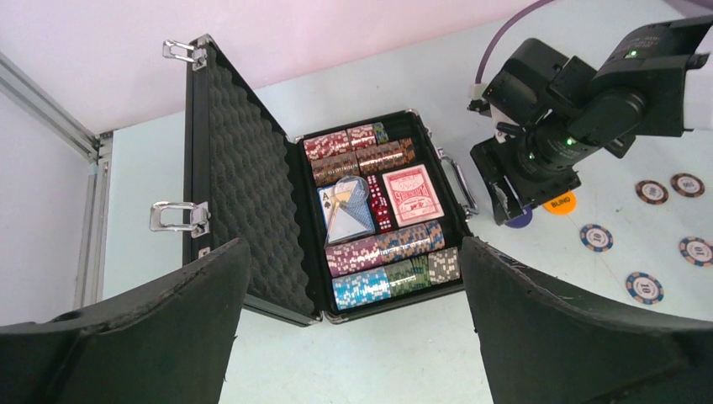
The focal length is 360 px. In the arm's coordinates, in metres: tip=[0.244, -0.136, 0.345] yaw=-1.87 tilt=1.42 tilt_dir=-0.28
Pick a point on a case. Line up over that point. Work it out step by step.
Case: at (250, 201)
Spot straight below the gripper: (384, 360)
Error right in the picture: about -0.130 m
Error up in the picture: about 0.138 m
Picture right, in the arm's axes = (cos(yaw), sin(yaw)) = (cos(-1.87), sin(-1.87)) = (-0.295, -0.956)
Picture up, in the arm's axes = (-sin(yaw), cos(yaw)) = (0.956, -0.295)
Move = error right * picture right + error up * picture up = -0.130 * (-0.295, -0.956) + 0.138 * (0.956, -0.295) = (0.170, 0.084) m
New position = tip + move = (0.244, -0.136) + (0.170, 0.084) = (0.414, -0.052) m
Distance to move = sqrt(0.170^2 + 0.084^2) = 0.190 m
Lined up already (within 0.02 m)? 0.190 >= 0.02, so no
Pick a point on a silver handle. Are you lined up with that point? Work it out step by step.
Silver handle: at (468, 206)
Spot straight below the gripper: (384, 360)
Error right in the picture: about 0.132 m
Error up in the picture: about 0.206 m
Picture right, in the arm's axes = (cos(yaw), sin(yaw)) = (cos(-1.87), sin(-1.87)) = (-0.295, -0.956)
Picture up, in the arm's axes = (-sin(yaw), cos(yaw)) = (0.956, -0.295)
Move = error right * picture right + error up * picture up = 0.132 * (-0.295, -0.956) + 0.206 * (0.956, -0.295) = (0.158, -0.187) m
New position = tip + move = (0.244, -0.136) + (0.158, -0.187) = (0.402, -0.323) m
Distance to move = sqrt(0.158^2 + (-0.187)^2) = 0.245 m
Lined up (within 0.02 m)? 0.245 >= 0.02, so no
